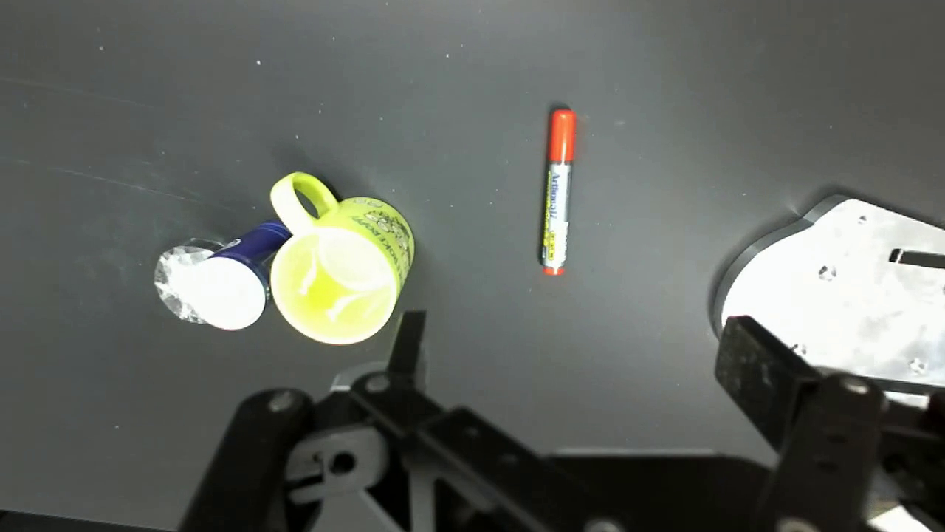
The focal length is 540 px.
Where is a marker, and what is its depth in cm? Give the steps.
Location: (558, 195)
Endpoints: (551, 275), (563, 107)
Size in pixels = √((563 - 551)² + (275 - 107)²) = 168 px
Real size ≈ 13.5 cm
Distance = focal length × real size / size in pixels = 540 × 13.5 / 168 = 43.4 cm
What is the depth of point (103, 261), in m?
0.474
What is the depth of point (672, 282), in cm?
46.6
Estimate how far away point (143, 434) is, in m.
0.541
